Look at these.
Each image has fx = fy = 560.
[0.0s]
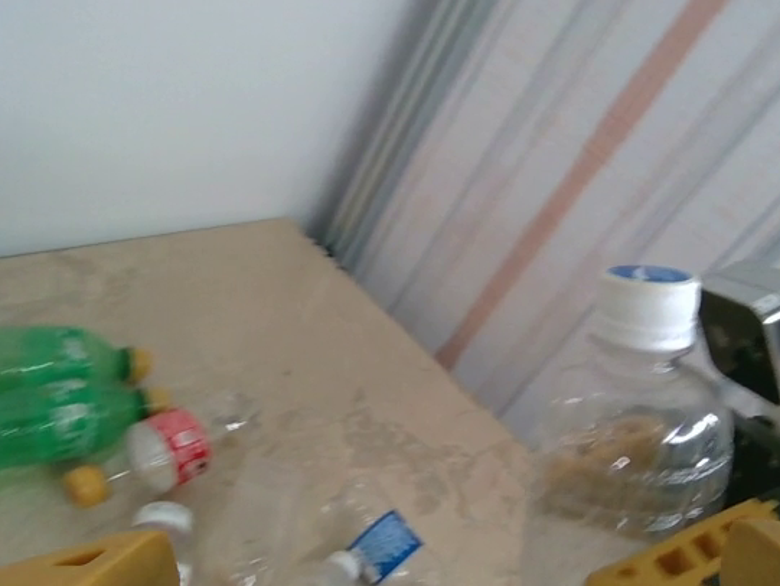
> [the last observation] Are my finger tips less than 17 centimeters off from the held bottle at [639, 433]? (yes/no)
yes
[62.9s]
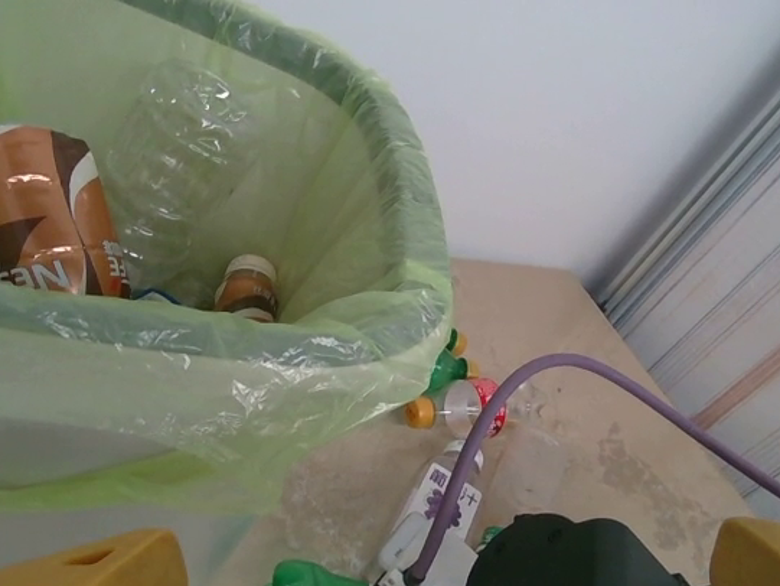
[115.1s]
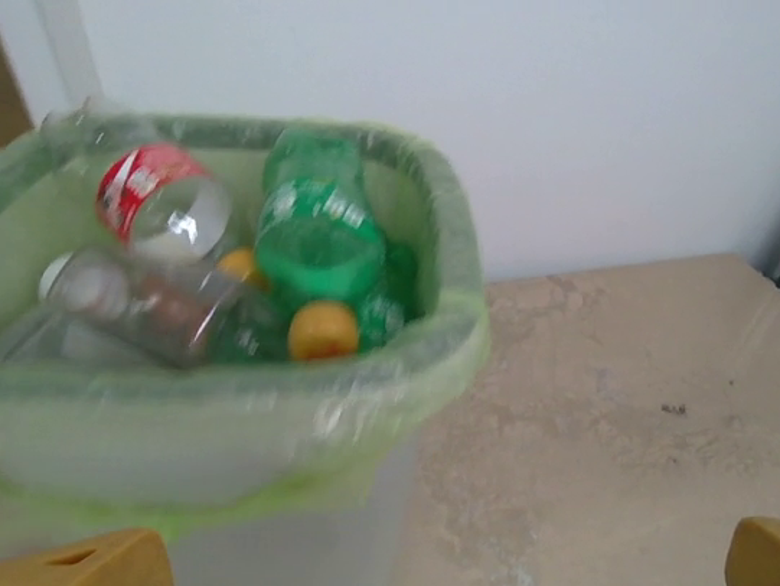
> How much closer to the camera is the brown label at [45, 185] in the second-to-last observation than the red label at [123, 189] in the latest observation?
4.5 centimeters
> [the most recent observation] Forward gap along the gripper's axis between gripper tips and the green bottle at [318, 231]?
19.5 centimeters
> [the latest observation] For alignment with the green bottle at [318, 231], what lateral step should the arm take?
6.0 centimeters left
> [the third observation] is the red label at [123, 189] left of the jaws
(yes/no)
yes
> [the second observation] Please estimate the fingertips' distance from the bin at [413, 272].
11.9 centimeters
